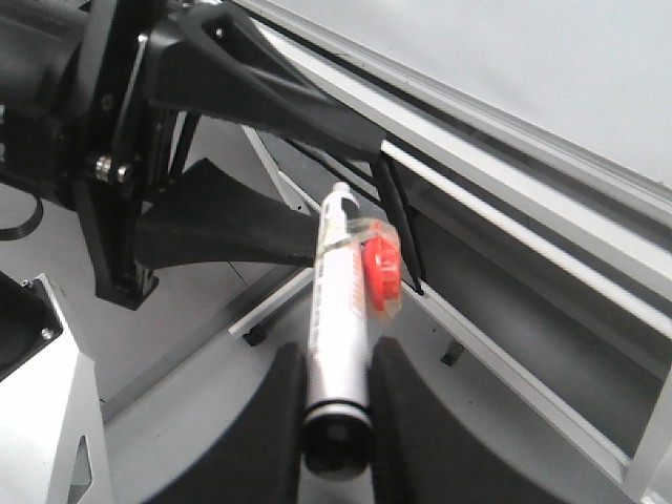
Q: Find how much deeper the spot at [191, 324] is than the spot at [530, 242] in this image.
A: Approximately 89 centimetres.
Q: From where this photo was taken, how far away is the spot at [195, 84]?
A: Approximately 16 centimetres.
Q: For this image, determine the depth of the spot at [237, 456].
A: Approximately 7 centimetres.
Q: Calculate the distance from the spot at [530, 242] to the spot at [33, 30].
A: Approximately 31 centimetres.
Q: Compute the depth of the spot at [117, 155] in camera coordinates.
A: Approximately 18 centimetres.
